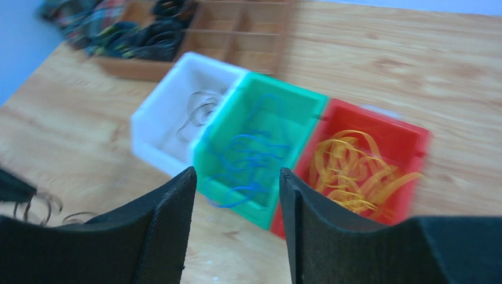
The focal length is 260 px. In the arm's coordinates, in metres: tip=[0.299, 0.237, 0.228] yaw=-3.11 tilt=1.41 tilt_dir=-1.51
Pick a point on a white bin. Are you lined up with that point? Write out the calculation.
White bin: at (164, 144)
Where the gripper would land if lowered vertically: (271, 238)
Error right in the image ≈ -0.172 m
Error up in the image ≈ 0.154 m
Image right, in the arm's axes = (cos(yaw), sin(yaw)) = (cos(-3.11), sin(-3.11)) = (-1.000, -0.032)
Image up, in the arm's axes = (-sin(yaw), cos(yaw)) = (0.032, -1.000)
Move = error right × image right + error up × image up = -0.172 × (-1.000, -0.032) + 0.154 × (0.032, -1.000) = (0.177, -0.148) m
New position = tip + move = (0.299, 0.237) + (0.177, -0.148) = (0.476, 0.089) m
Distance to move = √(0.177² + (-0.148)²) = 0.231 m
Lined up (within 0.02 m)? 0.231 ≥ 0.02, so no
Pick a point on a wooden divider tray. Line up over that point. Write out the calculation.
Wooden divider tray: at (237, 29)
Where the gripper would land if lowered vertically: (271, 238)
Error right in the image ≈ -0.043 m
Error up in the image ≈ 0.372 m
Image right, in the arm's axes = (cos(yaw), sin(yaw)) = (cos(-3.11), sin(-3.11)) = (-1.000, -0.032)
Image up, in the arm's axes = (-sin(yaw), cos(yaw)) = (0.032, -1.000)
Move = error right × image right + error up × image up = -0.043 × (-1.000, -0.032) + 0.372 × (0.032, -1.000) = (0.055, -0.371) m
New position = tip + move = (0.299, 0.237) + (0.055, -0.371) = (0.354, -0.134) m
Distance to move = √(0.055² + (-0.371)²) = 0.375 m
Lined up to begin with (within 0.02 m)? 0.375 ≥ 0.02, so no
